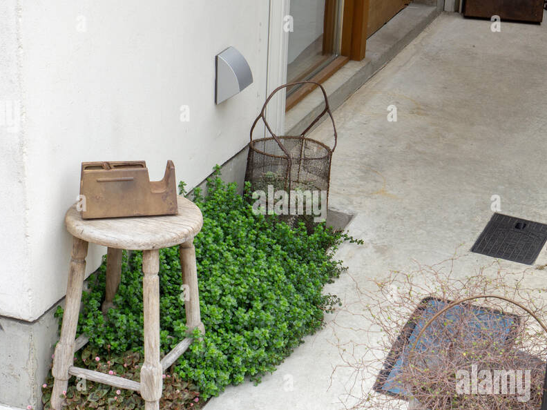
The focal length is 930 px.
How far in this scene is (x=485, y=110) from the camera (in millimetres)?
6963

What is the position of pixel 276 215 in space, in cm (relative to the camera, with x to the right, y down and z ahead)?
(2, 6, 495)

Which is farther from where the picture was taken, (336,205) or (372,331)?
(336,205)

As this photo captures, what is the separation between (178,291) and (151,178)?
56cm

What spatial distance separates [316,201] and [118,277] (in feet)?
4.74

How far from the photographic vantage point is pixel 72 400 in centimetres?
382

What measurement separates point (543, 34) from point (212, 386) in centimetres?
602

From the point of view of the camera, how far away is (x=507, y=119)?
6.82 m

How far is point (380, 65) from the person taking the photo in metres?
7.67

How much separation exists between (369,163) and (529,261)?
4.74 feet

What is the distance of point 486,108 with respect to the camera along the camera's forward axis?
7002mm

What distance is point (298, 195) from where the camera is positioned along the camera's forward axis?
16.4 ft

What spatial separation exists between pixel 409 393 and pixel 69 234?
160cm

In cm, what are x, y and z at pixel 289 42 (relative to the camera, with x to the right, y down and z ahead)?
(12, -115, 660)

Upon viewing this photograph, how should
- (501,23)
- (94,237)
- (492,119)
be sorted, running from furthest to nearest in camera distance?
1. (501,23)
2. (492,119)
3. (94,237)

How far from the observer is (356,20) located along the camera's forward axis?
7391 mm

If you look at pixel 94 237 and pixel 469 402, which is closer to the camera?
pixel 469 402

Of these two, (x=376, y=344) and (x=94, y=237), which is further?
(x=376, y=344)

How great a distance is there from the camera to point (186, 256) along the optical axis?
12.6ft

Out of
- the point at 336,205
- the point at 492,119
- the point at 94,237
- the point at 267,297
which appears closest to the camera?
the point at 94,237

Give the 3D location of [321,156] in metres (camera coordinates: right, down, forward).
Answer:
(0.27, -0.27, 5.22)

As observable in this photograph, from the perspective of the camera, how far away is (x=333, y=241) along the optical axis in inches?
198

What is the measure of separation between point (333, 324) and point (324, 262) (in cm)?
42
